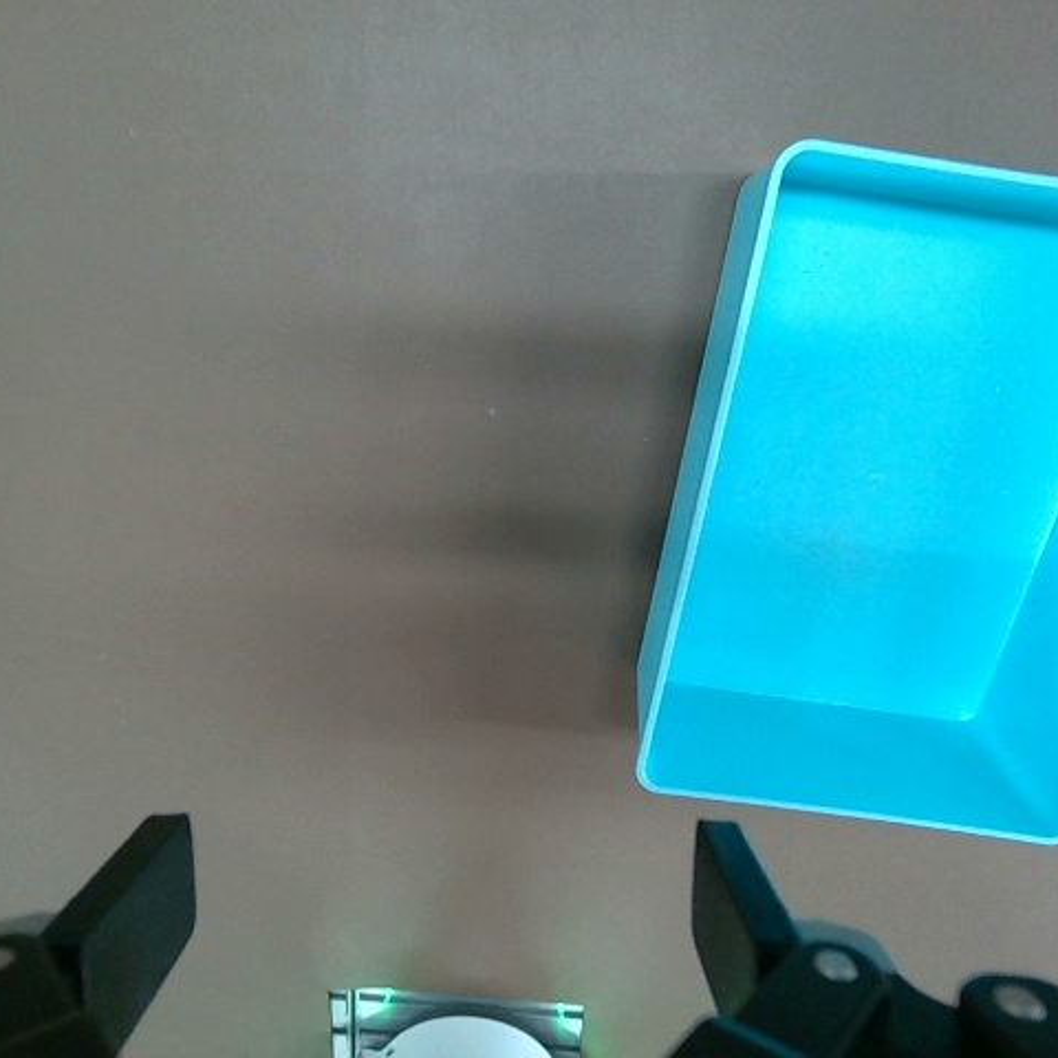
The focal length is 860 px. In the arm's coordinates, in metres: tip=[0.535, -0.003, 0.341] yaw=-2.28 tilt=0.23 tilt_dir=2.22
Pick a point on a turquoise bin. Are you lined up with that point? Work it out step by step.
Turquoise bin: pixel (935, 545)
Where the gripper would land: (511, 433)
Offset right in the image: about 0.249 m
Offset up in the image: about -0.068 m
Image right, in the arm's axes = (cos(yaw), sin(yaw)) = (cos(-2.28), sin(-2.28)) = (-0.651, -0.759)
Image up, in the arm's axes = (-sin(yaw), cos(yaw)) = (0.759, -0.651)
Move = offset right * image right + offset up * image up = 0.249 * (-0.651, -0.759) + (-0.068) * (0.759, -0.651) = (-0.214, -0.145) m
Target = tip + move = (0.535, -0.003) + (-0.214, -0.145) = (0.321, -0.148) m
Length of the move = sqrt((-0.214)^2 + (-0.145)^2) = 0.258 m
Lined up (within 0.02 m)? 0.258 >= 0.02, so no
